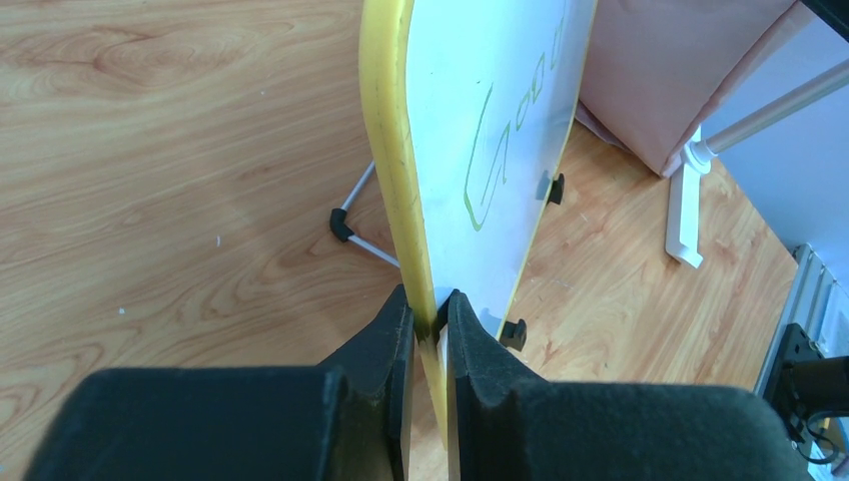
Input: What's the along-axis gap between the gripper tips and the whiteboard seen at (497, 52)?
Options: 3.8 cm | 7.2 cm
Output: 3.8 cm
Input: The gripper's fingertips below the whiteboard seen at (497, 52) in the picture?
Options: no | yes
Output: yes
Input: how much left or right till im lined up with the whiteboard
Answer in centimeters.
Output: 1.8 cm to the right
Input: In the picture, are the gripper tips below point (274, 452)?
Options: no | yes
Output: no
